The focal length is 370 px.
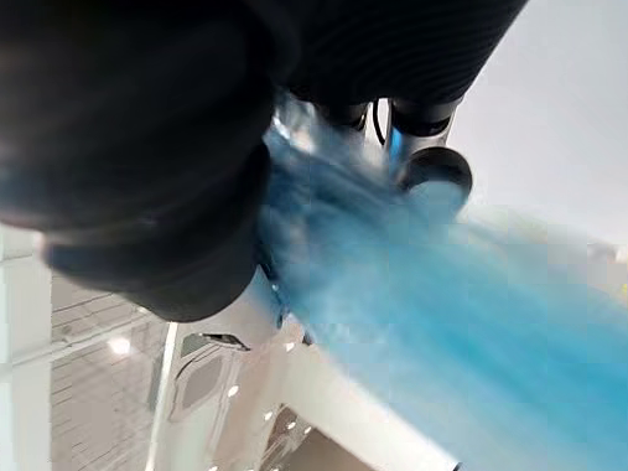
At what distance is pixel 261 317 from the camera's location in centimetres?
10.4

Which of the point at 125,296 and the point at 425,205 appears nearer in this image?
the point at 125,296

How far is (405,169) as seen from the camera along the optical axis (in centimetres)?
10.8

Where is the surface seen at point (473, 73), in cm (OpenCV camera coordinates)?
(3.4, -3.5, 8.2)

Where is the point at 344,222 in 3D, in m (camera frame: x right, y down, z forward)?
(0.008, -0.003, 0.100)

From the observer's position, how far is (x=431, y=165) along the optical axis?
0.110 meters

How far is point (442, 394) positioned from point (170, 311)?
69 mm

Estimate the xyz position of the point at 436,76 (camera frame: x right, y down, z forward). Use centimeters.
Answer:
(2.3, -3.1, 7.3)

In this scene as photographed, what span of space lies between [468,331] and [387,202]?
0.124 ft

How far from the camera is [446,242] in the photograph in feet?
0.317

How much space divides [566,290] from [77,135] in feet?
0.342

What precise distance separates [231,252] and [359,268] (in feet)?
0.123

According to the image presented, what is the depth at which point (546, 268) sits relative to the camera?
9.4 cm

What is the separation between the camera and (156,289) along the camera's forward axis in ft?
0.230

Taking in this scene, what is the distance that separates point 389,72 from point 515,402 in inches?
3.08

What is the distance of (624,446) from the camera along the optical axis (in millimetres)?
80

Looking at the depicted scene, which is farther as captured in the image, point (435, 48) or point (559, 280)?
point (559, 280)

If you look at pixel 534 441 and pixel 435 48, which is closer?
pixel 435 48

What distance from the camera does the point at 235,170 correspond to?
61 mm

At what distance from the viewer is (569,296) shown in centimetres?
9.1

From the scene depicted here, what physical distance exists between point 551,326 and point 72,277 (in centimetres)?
10.1
